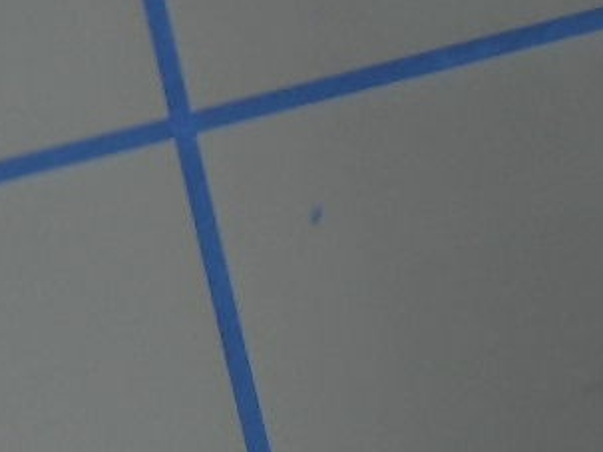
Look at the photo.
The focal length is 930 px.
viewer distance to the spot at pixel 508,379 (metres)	0.398
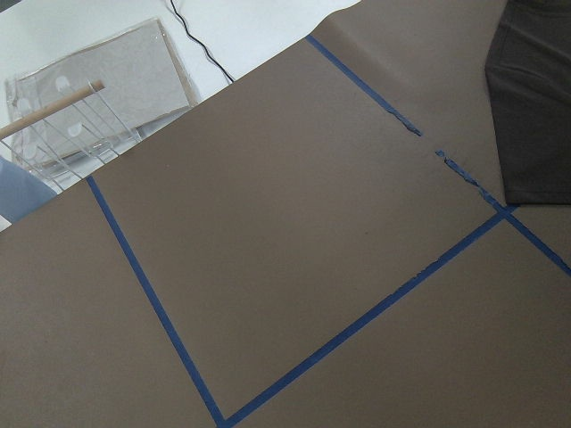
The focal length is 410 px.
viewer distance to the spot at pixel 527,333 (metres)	0.436
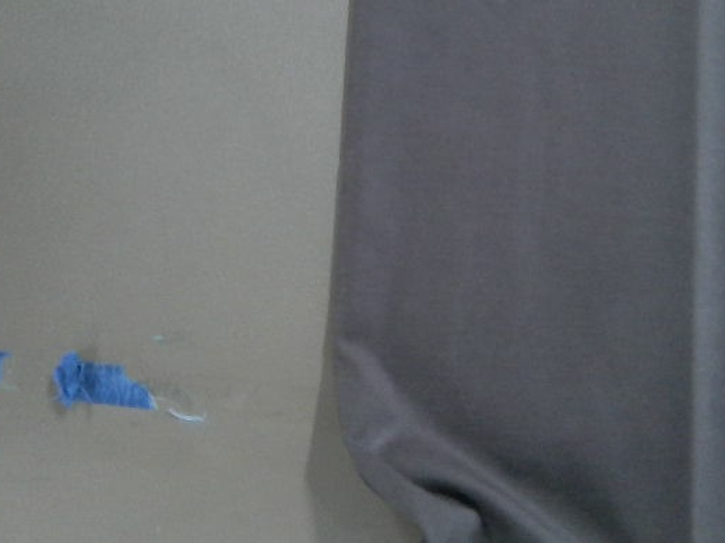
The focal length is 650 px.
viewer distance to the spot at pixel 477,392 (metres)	0.181
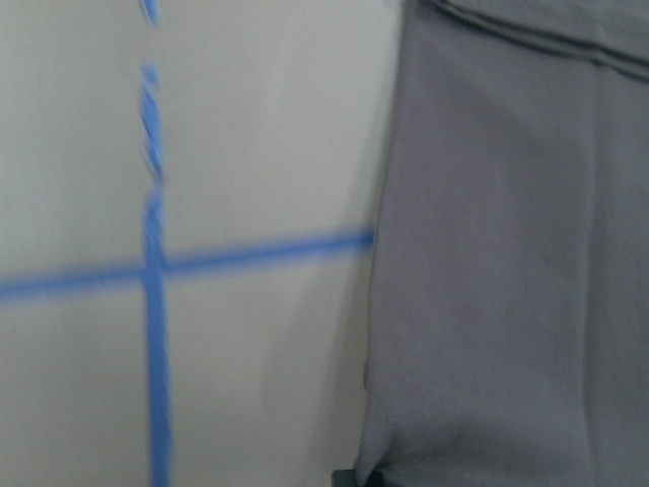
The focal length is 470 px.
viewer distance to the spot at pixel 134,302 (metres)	0.225
